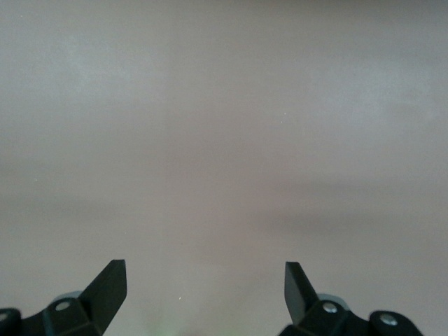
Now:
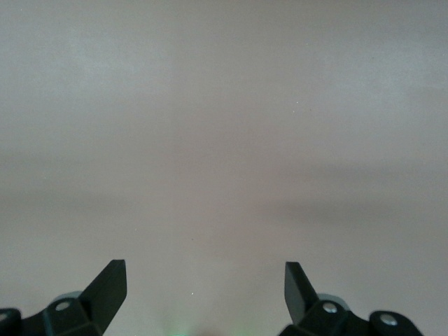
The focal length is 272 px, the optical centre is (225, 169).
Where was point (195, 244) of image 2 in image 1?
[184, 248]
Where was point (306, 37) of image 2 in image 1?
[293, 53]
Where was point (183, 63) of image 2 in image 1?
[178, 73]
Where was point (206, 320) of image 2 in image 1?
[193, 325]
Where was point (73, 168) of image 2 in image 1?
[65, 171]
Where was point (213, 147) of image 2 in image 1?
[204, 154]
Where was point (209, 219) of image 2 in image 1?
[199, 224]
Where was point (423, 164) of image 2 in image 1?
[400, 175]
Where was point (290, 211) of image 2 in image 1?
[276, 216]
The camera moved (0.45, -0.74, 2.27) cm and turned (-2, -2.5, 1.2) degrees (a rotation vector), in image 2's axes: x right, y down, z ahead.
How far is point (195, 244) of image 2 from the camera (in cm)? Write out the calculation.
In image 1: (184, 248)
Lens distortion: small
With the camera's turn undone = (184, 248) rotated by (2, 2.5, -1.2) degrees = (198, 238)
Disparity in y = 238 - 244 = -6 px, too small to triangulate
Depth by eye ~ 61.3 cm
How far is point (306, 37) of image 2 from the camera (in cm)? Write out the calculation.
In image 1: (293, 53)
Lens distortion: small
With the camera's turn undone = (293, 53) rotated by (2, 2.5, -1.2) degrees = (304, 39)
Disparity in x = 304 - 306 = -2 px, too small to triangulate
Depth by eye ~ 51.6 cm
